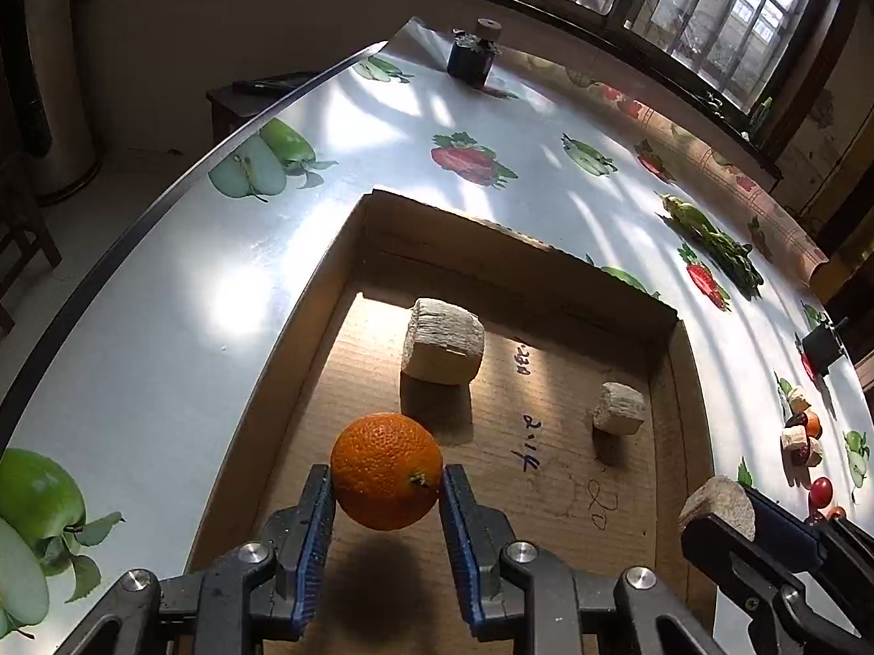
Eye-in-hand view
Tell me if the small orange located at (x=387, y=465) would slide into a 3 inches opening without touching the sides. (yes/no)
yes
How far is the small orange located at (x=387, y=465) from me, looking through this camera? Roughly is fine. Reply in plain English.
Around 4 inches.
